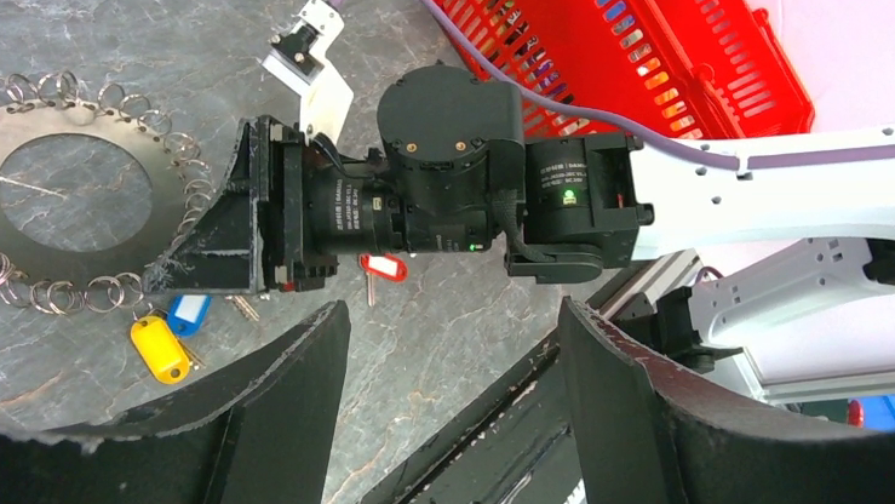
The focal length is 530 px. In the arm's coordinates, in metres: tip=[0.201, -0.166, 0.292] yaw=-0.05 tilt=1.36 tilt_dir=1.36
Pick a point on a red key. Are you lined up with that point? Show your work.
Red key: pixel (384, 268)
Where the gripper would land if it went straight down: (213, 406)
Error right in the picture ≈ 0.126 m
Error up in the picture ≈ 0.130 m
Picture right, in the arm's axes = (cos(yaw), sin(yaw)) = (cos(-0.05), sin(-0.05)) = (0.999, -0.050)
Picture up, in the arm's axes = (-sin(yaw), cos(yaw)) = (0.050, 0.999)
Move = error right × picture right + error up × picture up = 0.126 × (0.999, -0.050) + 0.130 × (0.050, 0.999) = (0.132, 0.124) m
New position = tip + move = (0.201, -0.166) + (0.132, 0.124) = (0.333, -0.042) m
Distance to move = √(0.132² + 0.124²) = 0.181 m
Lined up (within 0.02 m)? 0.181 ≥ 0.02, so no
